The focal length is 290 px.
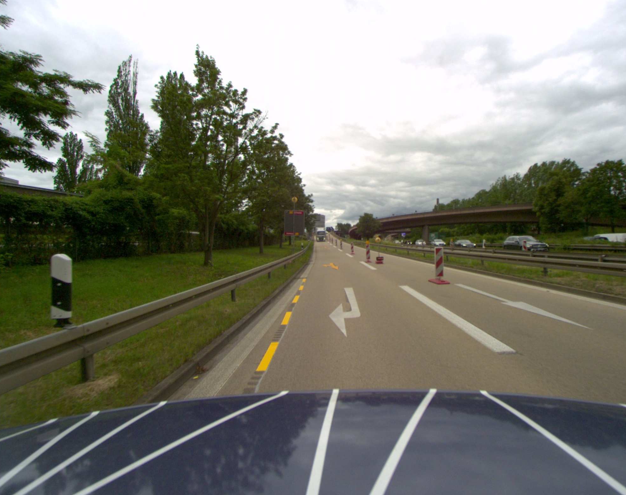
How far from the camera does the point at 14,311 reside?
585 cm

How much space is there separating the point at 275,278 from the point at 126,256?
29.6 ft

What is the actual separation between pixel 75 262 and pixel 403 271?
580 inches

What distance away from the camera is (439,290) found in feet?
29.4

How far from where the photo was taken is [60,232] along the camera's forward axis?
12369mm

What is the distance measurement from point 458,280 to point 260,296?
7623mm

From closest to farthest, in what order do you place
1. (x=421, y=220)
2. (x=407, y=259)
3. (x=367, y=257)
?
(x=407, y=259)
(x=367, y=257)
(x=421, y=220)

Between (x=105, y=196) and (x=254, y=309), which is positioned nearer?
(x=254, y=309)

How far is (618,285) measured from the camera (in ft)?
23.2

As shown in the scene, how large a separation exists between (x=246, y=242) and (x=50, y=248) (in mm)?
25864

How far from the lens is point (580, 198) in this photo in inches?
1718

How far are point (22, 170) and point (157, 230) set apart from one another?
29.9ft

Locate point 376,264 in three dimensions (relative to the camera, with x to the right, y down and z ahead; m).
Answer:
(4.39, 1.14, 19.26)

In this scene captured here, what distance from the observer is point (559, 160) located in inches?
2851

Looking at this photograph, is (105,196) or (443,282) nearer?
(443,282)

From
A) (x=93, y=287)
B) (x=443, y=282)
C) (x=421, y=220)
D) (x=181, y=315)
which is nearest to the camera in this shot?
(x=181, y=315)

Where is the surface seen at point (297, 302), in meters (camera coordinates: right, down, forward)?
(-0.41, 1.63, 8.56)

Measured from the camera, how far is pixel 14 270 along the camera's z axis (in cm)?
1061

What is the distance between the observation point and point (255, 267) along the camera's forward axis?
17.0 meters

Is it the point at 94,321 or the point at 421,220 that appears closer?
the point at 94,321

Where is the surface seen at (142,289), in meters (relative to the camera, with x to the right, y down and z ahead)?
(-4.98, 1.23, 8.97)

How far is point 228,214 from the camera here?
2710 cm

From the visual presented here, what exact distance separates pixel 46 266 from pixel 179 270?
435cm
